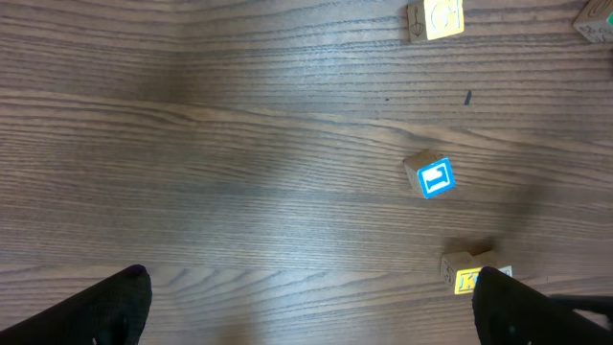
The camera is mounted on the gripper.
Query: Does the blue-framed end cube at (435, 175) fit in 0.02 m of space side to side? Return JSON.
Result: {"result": false}
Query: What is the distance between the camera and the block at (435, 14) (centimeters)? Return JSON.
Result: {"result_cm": 23.2}
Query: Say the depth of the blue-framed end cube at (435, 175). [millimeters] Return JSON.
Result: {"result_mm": 275}
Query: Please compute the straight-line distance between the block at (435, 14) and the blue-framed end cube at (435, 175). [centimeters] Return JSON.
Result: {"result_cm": 13.0}
